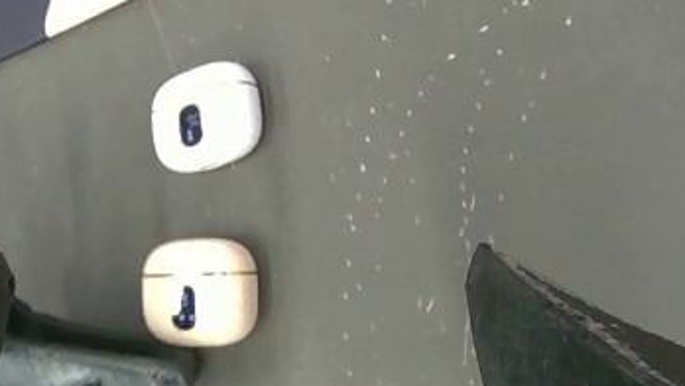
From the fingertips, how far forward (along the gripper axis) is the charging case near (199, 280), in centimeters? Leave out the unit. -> 8.7
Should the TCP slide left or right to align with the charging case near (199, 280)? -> left
